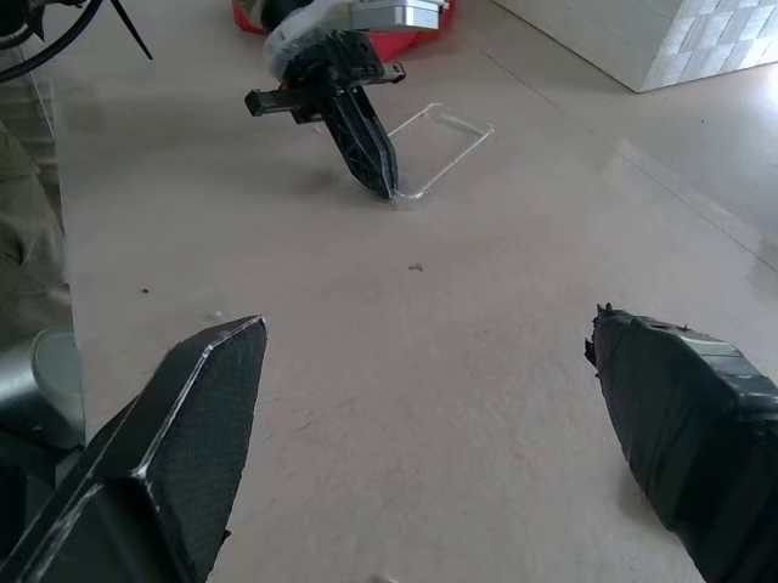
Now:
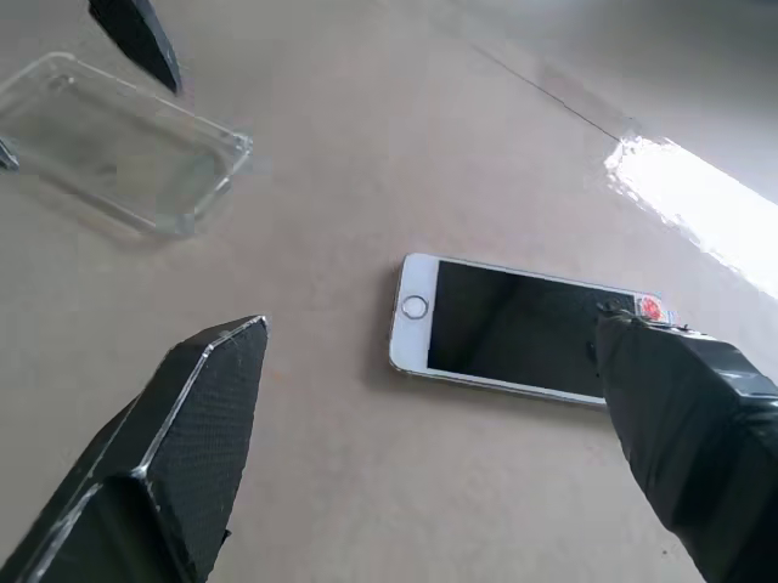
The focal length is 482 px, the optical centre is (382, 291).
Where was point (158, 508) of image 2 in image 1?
on the gripper
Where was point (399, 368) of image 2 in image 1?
hidden
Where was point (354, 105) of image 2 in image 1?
[610, 241]
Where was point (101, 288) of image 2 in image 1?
[387, 338]
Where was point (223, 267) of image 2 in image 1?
[487, 350]
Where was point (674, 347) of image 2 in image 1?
on the gripper
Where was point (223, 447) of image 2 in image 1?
on the gripper
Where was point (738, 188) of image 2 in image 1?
out of view
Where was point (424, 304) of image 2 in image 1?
hidden
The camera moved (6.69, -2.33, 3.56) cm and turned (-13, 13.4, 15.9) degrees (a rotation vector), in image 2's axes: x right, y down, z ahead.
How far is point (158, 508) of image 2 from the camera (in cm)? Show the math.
In image 1: it moves with the camera, so can't triangulate
Depth ≈ 5.9 cm
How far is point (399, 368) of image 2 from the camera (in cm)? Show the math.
In image 1: hidden, so can't triangulate
Depth ≈ 19.3 cm
